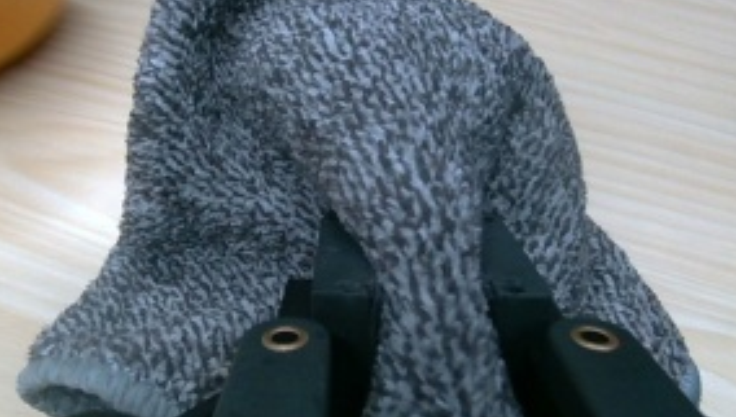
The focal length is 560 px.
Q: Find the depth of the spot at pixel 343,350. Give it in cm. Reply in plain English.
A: Approximately 7.7 cm.
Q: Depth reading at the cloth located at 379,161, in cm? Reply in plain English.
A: The depth is 8.9 cm.
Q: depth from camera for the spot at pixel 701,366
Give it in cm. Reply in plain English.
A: It's roughly 19.0 cm from the lens.
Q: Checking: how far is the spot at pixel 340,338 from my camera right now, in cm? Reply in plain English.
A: 7.7 cm.
